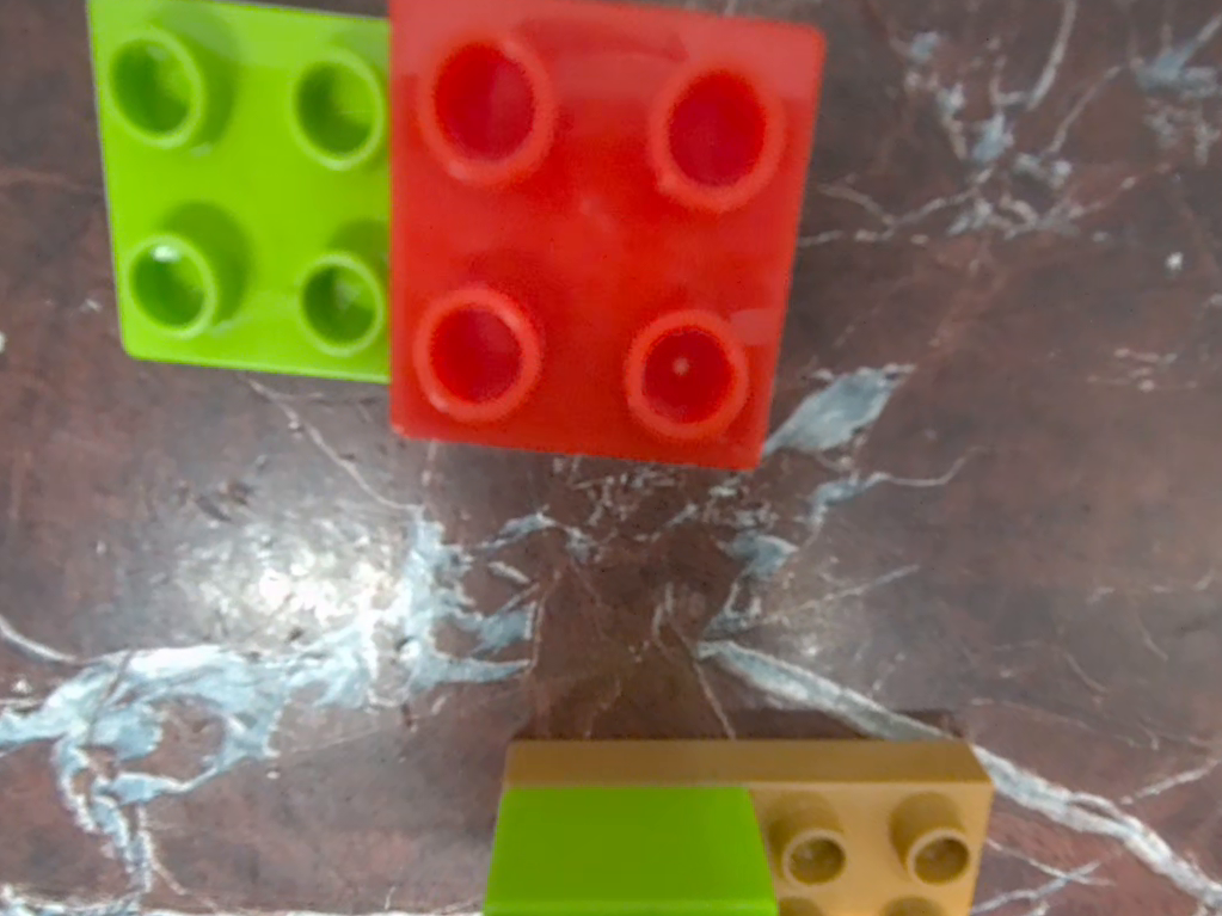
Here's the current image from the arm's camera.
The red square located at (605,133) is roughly 0.03 meters across.
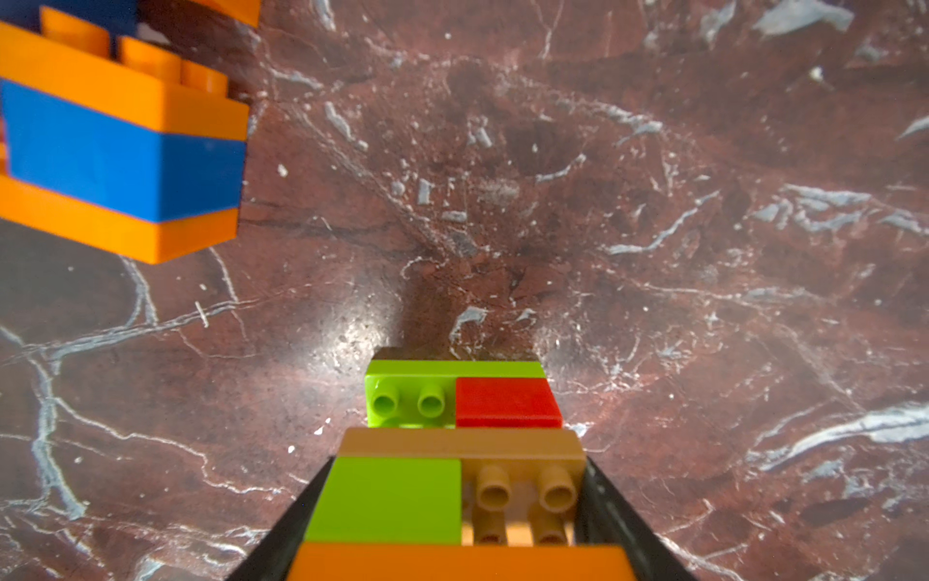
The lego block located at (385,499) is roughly 0.02 meters across.
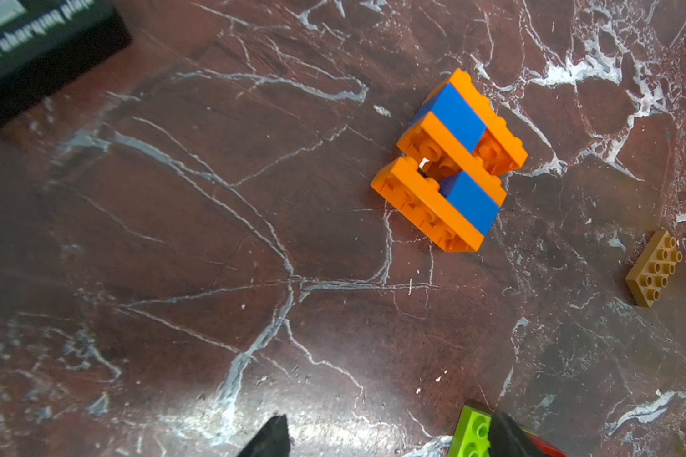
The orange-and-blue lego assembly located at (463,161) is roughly 0.07 meters across.
